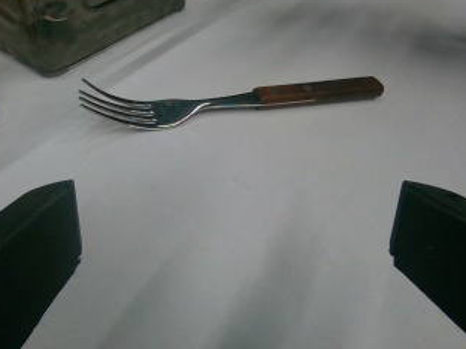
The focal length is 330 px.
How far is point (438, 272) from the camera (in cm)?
7.2
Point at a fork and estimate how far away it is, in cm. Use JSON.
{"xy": [187, 109], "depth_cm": 19.4}
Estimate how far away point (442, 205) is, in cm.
7.0
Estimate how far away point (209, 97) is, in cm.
20.9
